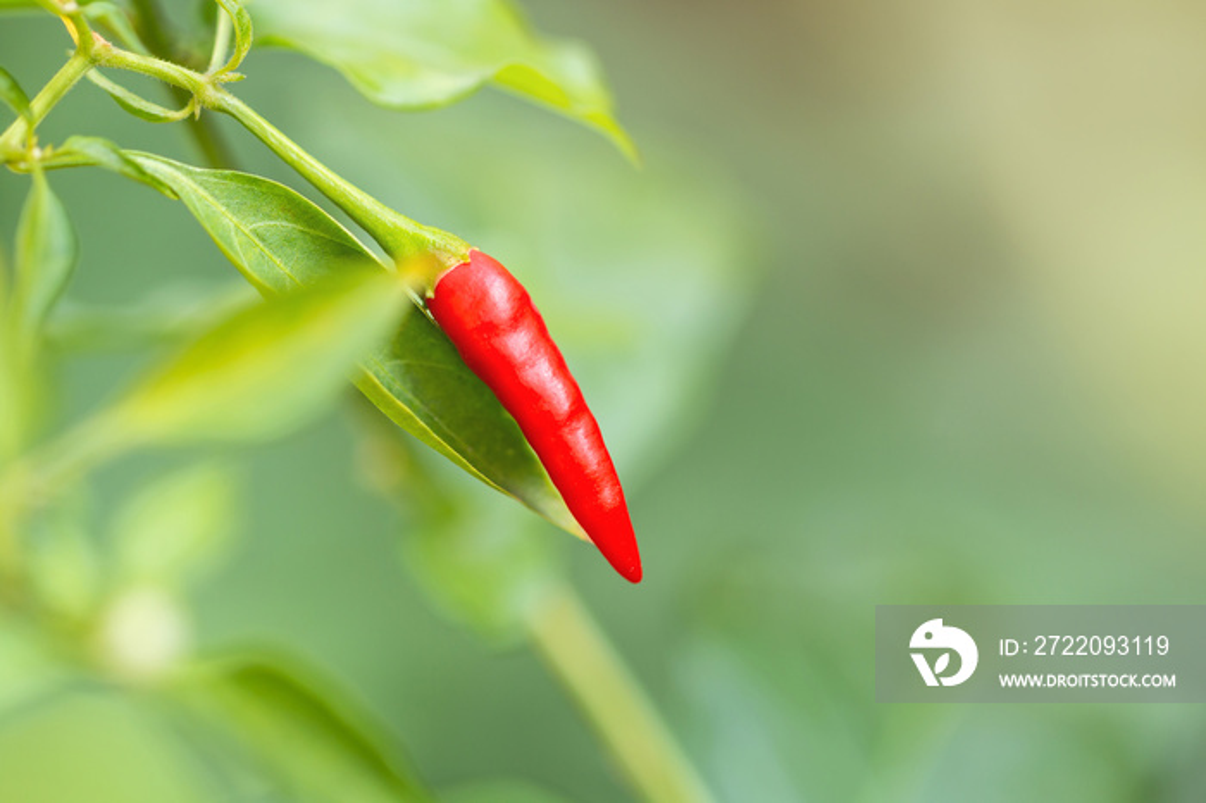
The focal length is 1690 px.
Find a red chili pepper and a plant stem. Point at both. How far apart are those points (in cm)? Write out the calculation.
Red chili pepper: at (538, 395), depth ≈ 15.8 cm
Plant stem: at (304, 162), depth ≈ 15.5 cm
Offset across the image ≈ 3.0 cm
Depth offset = 15.8 - 15.5 = 0.3 cm
Straight-line distance = √(offset across the image² + depth offset²) = √(3.0² + 0.3²) = 3.0 cm
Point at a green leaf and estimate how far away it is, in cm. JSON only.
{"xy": [393, 367], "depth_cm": 15.5}
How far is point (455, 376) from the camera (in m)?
0.159
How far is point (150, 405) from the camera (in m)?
0.131
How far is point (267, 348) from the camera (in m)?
0.129
